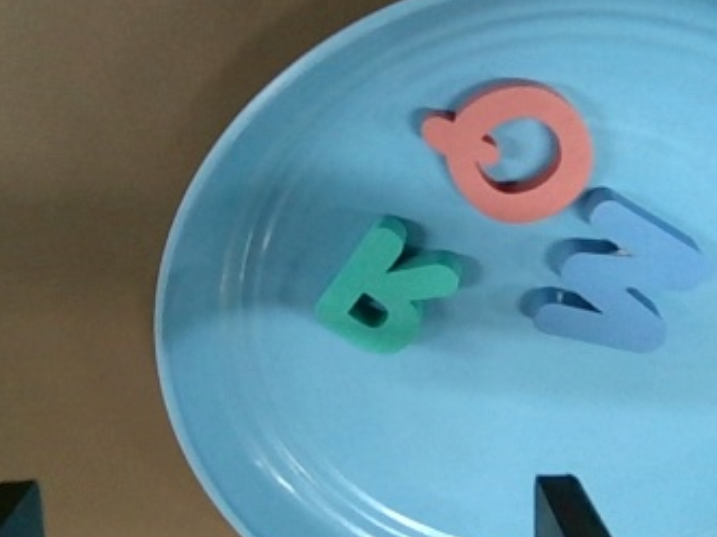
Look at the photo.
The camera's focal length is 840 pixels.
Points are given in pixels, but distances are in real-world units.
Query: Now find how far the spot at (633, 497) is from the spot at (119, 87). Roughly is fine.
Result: 17 cm.
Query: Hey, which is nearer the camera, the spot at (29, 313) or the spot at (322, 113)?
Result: The spot at (322, 113).
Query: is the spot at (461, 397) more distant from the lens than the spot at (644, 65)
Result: Yes.
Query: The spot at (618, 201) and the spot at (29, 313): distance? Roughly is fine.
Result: 16 cm.
